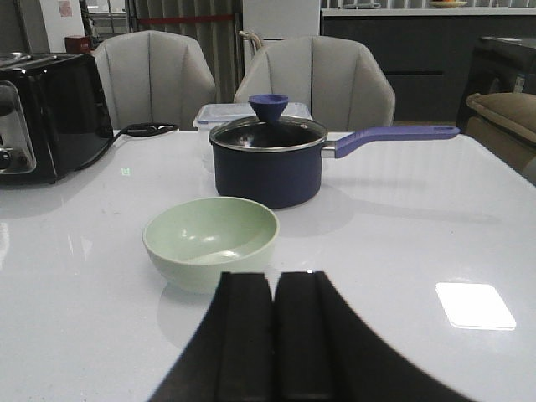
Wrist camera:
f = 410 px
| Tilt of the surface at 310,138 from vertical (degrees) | 86° |
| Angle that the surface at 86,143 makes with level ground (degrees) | 88° |
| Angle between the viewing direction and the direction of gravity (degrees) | 65° |
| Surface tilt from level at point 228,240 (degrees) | 72° |
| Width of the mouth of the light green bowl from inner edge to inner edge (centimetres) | 13cm |
